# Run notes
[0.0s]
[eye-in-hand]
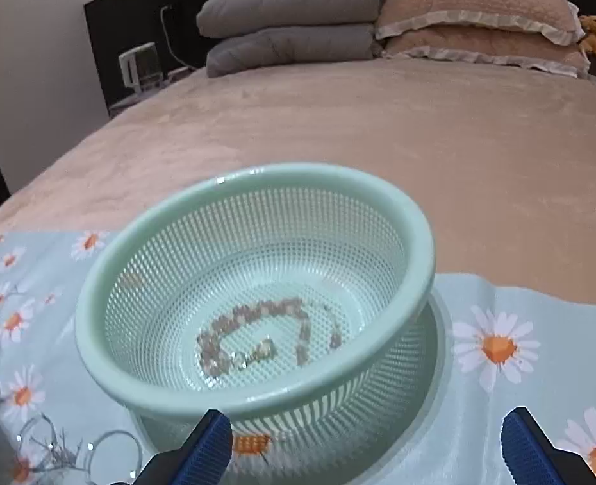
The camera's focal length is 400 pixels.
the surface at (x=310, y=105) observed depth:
713 mm
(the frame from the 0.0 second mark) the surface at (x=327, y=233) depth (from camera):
298 mm
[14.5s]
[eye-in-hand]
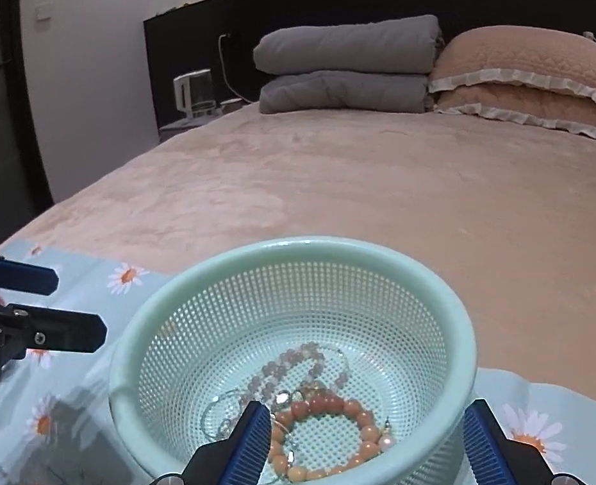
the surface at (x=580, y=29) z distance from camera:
1088 mm
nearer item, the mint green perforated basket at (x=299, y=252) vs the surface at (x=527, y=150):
the mint green perforated basket at (x=299, y=252)
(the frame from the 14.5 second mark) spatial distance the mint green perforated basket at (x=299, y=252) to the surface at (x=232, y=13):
1897 mm
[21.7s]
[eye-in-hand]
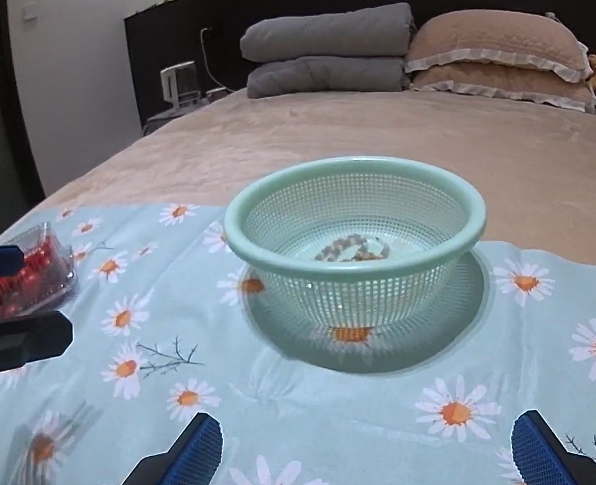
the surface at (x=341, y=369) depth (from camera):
261 mm
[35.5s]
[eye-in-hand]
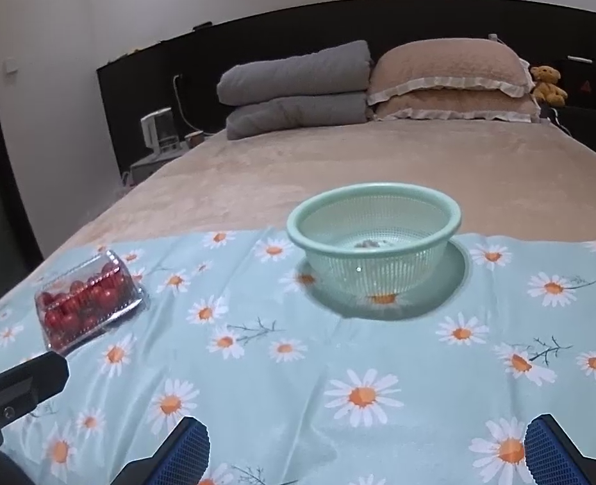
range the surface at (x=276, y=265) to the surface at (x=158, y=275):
195 mm
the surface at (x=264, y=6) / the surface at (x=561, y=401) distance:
2126 mm
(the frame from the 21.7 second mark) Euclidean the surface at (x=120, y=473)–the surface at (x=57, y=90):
2132 mm
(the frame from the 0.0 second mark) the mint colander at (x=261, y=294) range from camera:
295 mm
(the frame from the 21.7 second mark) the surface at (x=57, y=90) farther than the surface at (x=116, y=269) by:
1275 mm
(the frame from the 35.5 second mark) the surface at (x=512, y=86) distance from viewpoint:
1286 mm
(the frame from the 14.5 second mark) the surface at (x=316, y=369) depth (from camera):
272 mm
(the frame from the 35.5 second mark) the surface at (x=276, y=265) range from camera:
534 mm
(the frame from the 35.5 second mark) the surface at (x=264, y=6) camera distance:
1813 mm
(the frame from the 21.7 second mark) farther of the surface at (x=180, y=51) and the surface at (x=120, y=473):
the surface at (x=180, y=51)
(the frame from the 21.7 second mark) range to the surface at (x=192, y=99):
1832 mm
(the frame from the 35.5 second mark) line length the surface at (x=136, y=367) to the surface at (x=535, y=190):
723 mm
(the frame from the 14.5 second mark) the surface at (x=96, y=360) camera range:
310 mm
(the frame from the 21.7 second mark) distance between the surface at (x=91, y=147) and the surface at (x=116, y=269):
1930 mm
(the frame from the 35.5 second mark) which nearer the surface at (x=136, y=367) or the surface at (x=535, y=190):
the surface at (x=136, y=367)
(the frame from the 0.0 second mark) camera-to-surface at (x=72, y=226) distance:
476 mm
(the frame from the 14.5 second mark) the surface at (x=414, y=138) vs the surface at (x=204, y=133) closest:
the surface at (x=414, y=138)
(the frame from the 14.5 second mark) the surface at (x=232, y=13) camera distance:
1741 mm
